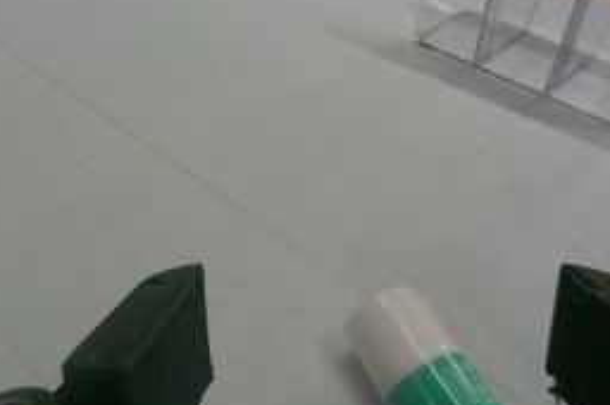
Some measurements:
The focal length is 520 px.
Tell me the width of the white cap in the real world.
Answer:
Around 2.4 cm.
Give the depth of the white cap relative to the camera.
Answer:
Around 14.1 cm.
